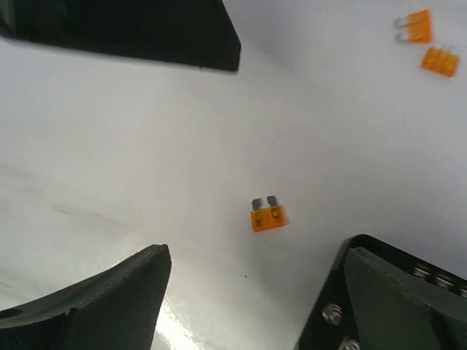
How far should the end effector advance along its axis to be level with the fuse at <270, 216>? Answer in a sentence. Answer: Moving straight along its axis, the tool tip reaches the level of the fuse at <270, 216> after 4.4 cm.
